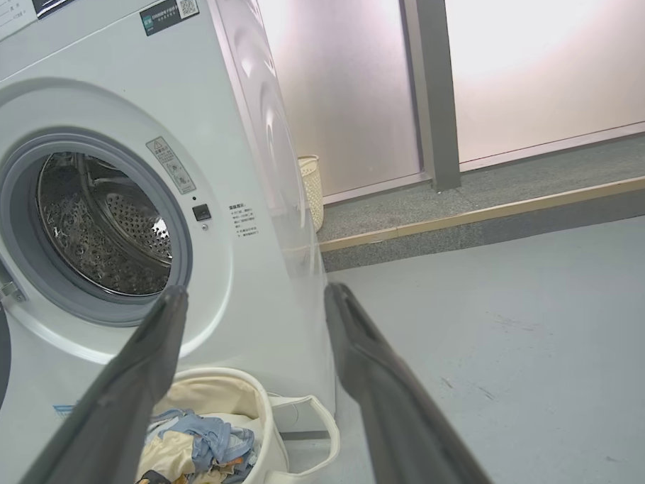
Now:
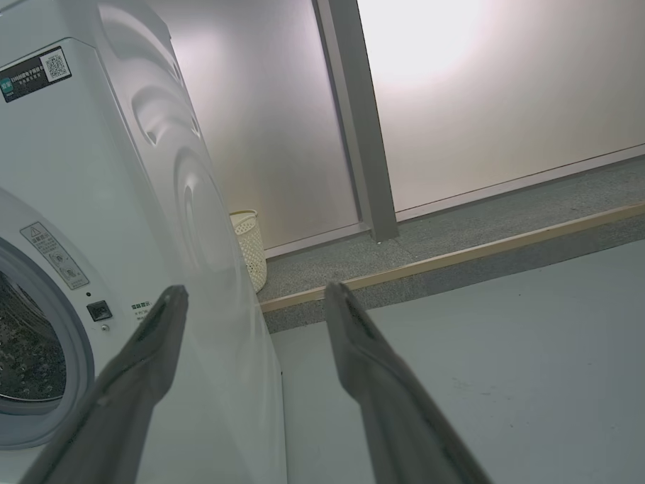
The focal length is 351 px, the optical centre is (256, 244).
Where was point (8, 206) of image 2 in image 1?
[139, 123]
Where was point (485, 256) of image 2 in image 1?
[550, 208]
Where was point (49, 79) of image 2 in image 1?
[182, 16]
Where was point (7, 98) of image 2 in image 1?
[148, 32]
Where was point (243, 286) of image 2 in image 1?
[307, 217]
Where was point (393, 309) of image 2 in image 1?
[446, 256]
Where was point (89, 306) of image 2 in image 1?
[194, 208]
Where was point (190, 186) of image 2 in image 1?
[268, 120]
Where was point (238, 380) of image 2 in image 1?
[304, 285]
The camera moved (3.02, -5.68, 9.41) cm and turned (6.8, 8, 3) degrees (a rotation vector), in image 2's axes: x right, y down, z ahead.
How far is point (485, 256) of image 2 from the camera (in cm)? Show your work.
Same point in image 1: (550, 208)
Lens distortion: too large to triangulate
Depth ≈ 101.8 cm
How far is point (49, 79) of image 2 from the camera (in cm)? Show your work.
Same point in image 1: (182, 16)
Lens distortion: small
With the camera's turn undone = (182, 16) rotated by (-6.8, -8, -3) degrees = (125, 69)
Shift in x = 125 - 49 = 76 px
Pixels from centre = 125 - 256 = -131 px
Depth = (focal length · move right - pixels from centre · move ahead) / shift = (351 · 3.02 - (-131) · 9.41) / 76 = (1060.02 - (-1232.71)) / 76 = 2292.73 / 76 = 30.2 cm
